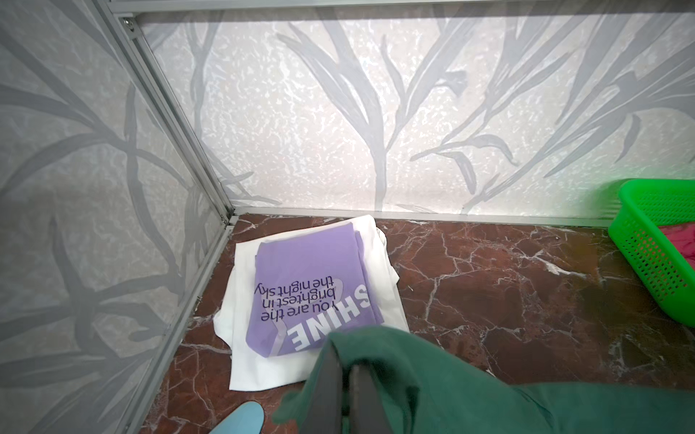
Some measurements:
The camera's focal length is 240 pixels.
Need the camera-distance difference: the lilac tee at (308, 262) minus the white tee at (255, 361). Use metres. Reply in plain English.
About 0.083 m.

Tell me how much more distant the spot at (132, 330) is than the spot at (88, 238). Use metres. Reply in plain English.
Something like 0.067 m.

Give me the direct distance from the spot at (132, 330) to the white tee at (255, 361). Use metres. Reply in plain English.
0.231 m

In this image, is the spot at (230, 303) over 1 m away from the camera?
no

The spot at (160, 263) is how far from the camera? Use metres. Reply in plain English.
About 0.459 m from the camera.

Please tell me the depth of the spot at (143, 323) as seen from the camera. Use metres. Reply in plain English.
0.426 m from the camera.

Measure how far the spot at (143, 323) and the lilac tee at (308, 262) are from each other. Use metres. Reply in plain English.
It comes to 0.303 m.

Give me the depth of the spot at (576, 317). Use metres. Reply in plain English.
It's 0.410 m away.

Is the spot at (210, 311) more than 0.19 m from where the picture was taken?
yes

